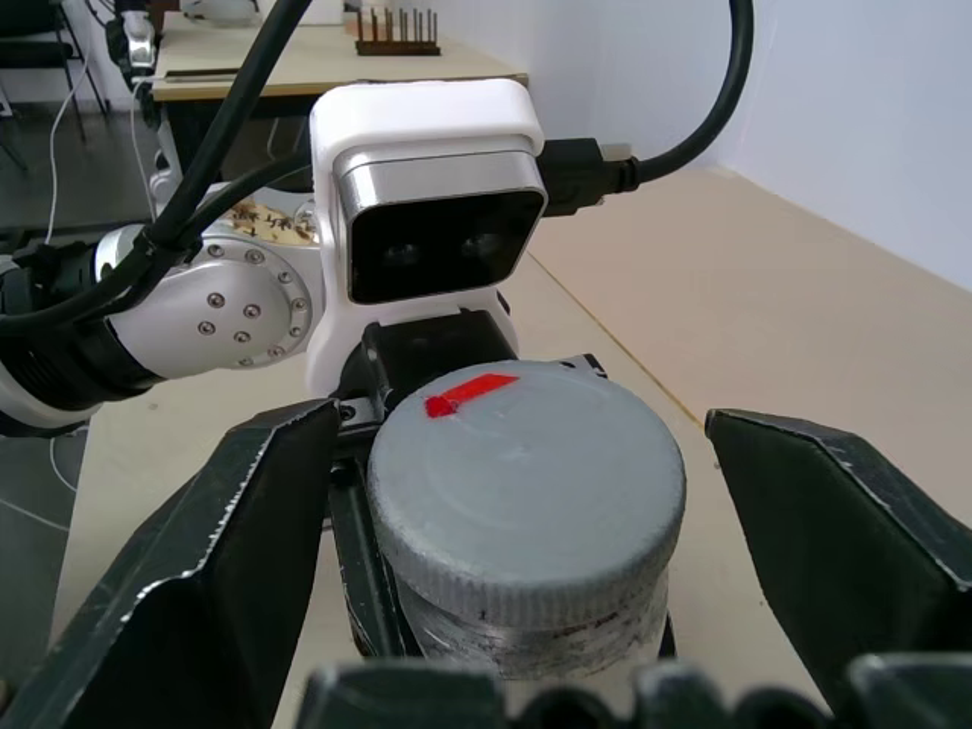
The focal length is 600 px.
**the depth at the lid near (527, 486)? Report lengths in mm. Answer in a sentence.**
From where the picture was taken, the lid near (527, 486) is about 88 mm away.

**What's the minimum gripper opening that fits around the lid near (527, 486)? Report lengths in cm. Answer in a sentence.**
To fit around the lid near (527, 486), the fingers should spread 4.6 cm.

